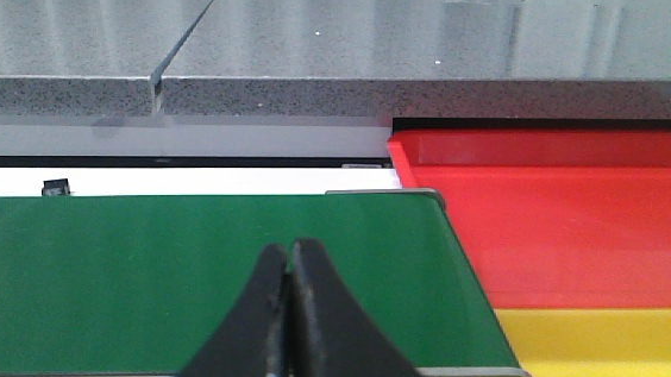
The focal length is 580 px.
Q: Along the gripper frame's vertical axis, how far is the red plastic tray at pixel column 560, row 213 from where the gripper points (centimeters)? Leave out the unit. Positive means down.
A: 16.8
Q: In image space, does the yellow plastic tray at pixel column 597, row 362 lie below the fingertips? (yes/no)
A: yes
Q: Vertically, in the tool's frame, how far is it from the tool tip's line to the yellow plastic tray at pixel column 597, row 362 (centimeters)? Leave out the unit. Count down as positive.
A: 17.4
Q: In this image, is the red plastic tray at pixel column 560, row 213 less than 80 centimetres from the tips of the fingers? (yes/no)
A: yes
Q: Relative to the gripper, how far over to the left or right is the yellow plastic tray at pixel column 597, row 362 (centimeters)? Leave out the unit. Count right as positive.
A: 17.4
